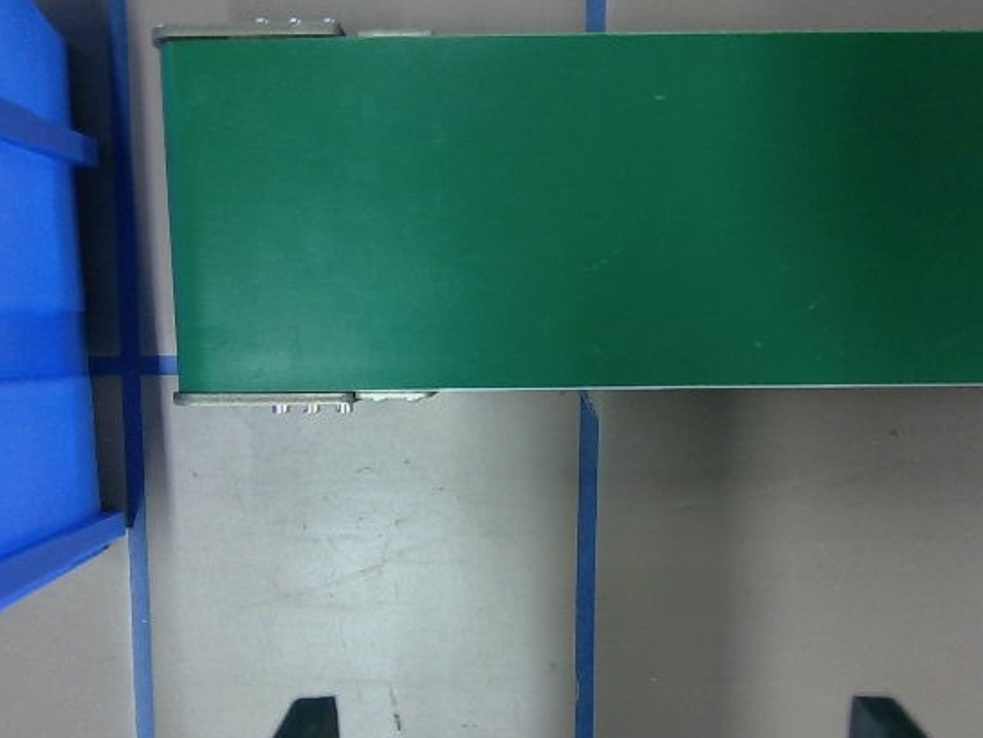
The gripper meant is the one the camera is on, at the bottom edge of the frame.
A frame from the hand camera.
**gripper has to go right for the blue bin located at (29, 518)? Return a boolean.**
false

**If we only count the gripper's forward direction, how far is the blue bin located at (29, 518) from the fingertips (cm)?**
approx. 21.5 centimeters

